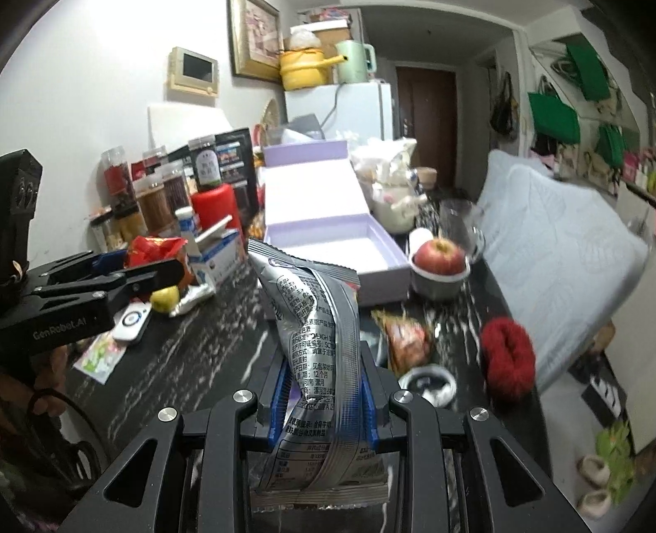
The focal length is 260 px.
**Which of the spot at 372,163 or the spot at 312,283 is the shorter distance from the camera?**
the spot at 312,283

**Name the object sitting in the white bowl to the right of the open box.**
It is a red apple.

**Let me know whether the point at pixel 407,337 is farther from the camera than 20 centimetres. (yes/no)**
yes

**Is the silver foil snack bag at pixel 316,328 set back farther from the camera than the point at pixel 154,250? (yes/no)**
no

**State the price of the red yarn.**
Can't tell from the photo

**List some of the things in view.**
Silver packet, open lilac box, spice jars, apple, red yarn, yellow pot, green bags

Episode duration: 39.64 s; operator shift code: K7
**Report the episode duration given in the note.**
The episode duration is 39.64 s.

